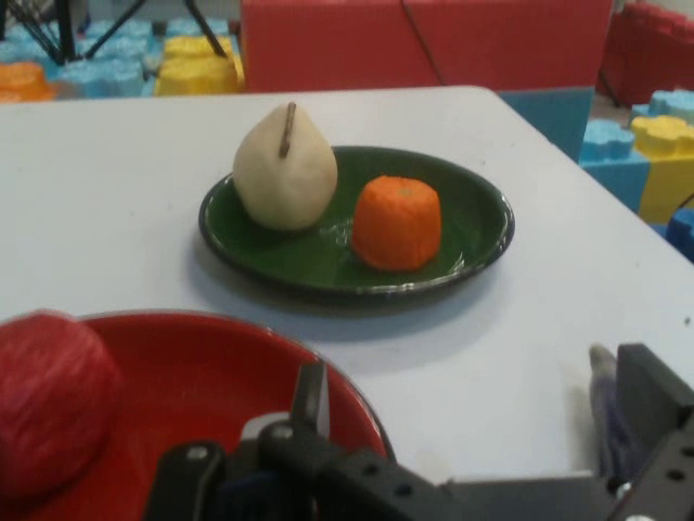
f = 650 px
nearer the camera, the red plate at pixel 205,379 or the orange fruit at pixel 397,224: The red plate
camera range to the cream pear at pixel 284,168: 0.457 m
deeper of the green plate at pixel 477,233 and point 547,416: The green plate at pixel 477,233
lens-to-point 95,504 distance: 0.295 m
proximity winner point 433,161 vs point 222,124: Point 433,161
